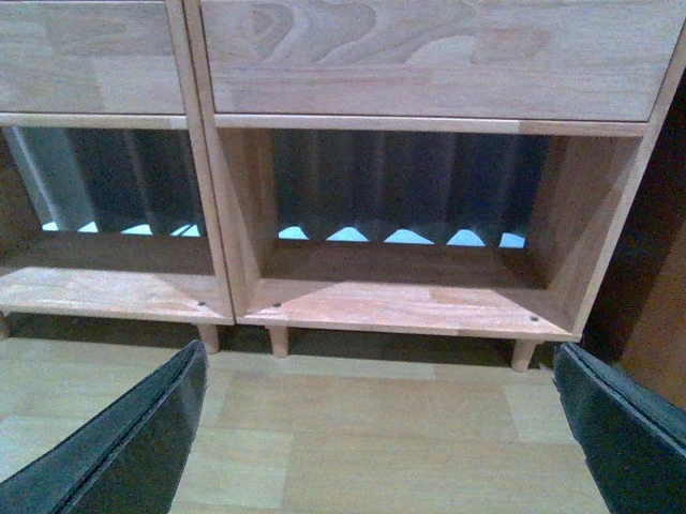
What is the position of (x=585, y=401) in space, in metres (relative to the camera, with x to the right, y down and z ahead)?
(0.051, 0.029, 0.089)

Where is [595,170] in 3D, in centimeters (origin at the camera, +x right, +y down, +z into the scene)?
(37.4, -13.6, 62.8)

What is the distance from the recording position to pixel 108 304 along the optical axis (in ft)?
2.609

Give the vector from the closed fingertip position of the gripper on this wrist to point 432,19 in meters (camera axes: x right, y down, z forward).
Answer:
(0.092, -0.294, 0.374)

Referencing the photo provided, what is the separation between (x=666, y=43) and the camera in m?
0.471

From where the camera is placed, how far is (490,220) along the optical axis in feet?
3.031

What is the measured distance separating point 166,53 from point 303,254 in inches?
19.28

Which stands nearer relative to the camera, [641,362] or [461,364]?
[641,362]

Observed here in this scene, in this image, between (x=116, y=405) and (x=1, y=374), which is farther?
(x=1, y=374)

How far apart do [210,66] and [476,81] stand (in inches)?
12.79

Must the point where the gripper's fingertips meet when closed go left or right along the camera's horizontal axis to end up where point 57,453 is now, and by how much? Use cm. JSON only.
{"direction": "left", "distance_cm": 5.2}

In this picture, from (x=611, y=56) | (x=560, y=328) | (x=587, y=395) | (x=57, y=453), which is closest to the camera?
(x=57, y=453)

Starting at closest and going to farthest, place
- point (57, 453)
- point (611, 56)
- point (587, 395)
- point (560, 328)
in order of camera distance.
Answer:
point (57, 453) < point (587, 395) < point (611, 56) < point (560, 328)

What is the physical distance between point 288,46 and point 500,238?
62.9cm

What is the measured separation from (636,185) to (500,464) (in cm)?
45.1

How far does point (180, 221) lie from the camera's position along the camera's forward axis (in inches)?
38.28

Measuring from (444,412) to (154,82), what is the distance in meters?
0.672

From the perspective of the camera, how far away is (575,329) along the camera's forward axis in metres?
0.710

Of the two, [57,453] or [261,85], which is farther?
[261,85]

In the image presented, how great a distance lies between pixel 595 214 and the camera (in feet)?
2.079

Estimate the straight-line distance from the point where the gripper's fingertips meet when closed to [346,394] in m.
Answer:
0.702

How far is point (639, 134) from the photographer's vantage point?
517 millimetres

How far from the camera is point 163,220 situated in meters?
0.972

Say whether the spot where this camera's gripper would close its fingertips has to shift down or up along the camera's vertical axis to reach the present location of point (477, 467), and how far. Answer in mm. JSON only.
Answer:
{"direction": "down", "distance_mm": 296}

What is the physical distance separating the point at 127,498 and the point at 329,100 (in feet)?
1.709

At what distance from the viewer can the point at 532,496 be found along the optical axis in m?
0.618

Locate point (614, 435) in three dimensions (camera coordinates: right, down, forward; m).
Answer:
(0.052, 0.033, 0.082)
